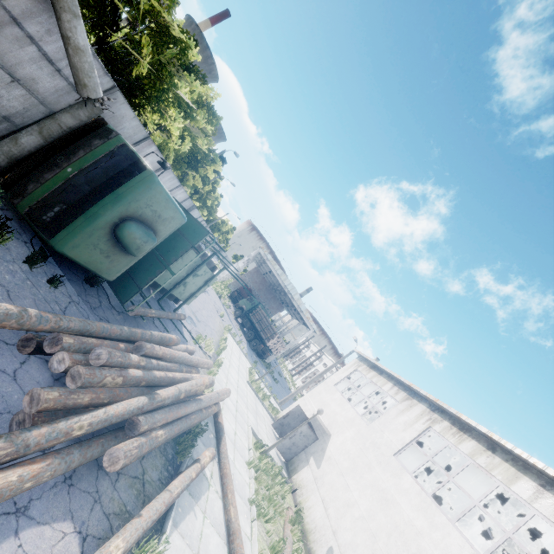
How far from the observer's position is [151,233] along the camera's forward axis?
23.6 feet

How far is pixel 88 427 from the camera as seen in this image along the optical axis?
13.6ft

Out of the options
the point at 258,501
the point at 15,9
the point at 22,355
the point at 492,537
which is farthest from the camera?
the point at 492,537

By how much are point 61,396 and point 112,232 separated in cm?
396

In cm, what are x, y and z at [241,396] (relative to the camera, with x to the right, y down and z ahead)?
(-202, 673, 1555)

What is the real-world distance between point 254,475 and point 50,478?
865 cm

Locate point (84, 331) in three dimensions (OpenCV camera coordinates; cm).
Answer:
(-349, 98, 502)

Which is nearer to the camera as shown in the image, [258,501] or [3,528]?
[3,528]

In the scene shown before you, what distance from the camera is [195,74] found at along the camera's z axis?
20.5 m

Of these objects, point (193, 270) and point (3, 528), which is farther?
point (193, 270)

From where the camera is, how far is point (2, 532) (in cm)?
303

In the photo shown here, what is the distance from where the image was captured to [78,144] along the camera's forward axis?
6719mm

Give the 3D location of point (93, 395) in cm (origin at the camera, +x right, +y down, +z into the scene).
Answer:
(-301, 194, 456)

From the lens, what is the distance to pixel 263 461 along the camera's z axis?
11852 mm

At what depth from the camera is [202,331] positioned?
54.7 feet

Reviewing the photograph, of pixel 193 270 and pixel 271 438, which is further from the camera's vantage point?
pixel 271 438

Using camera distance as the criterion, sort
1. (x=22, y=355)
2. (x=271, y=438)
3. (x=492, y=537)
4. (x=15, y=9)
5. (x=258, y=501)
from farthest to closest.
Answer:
(x=492, y=537) > (x=271, y=438) > (x=258, y=501) > (x=15, y=9) > (x=22, y=355)

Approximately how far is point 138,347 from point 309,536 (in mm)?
10725

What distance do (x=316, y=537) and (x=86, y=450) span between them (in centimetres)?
1087

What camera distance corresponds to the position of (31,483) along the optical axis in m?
3.30

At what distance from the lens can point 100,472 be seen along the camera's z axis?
459cm

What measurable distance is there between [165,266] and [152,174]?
2.70 m

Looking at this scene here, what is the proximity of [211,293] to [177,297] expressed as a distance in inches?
696
